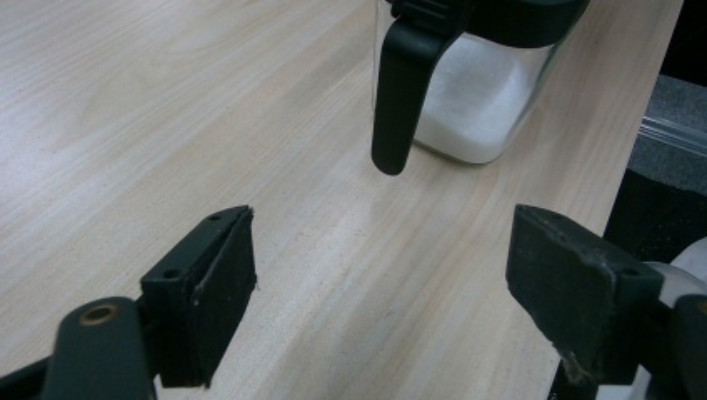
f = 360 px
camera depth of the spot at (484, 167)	17.9 cm
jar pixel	(474, 92)
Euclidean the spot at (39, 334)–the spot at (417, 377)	14.0 cm
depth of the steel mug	not found
